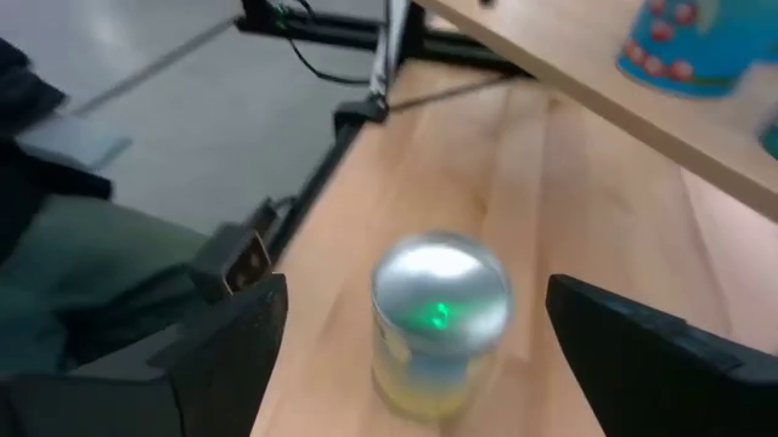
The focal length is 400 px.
Query: Estimate the distance between the fingertips and the can at pixel column 439, row 317. Report lengths in mm.
Result: approx. 72 mm
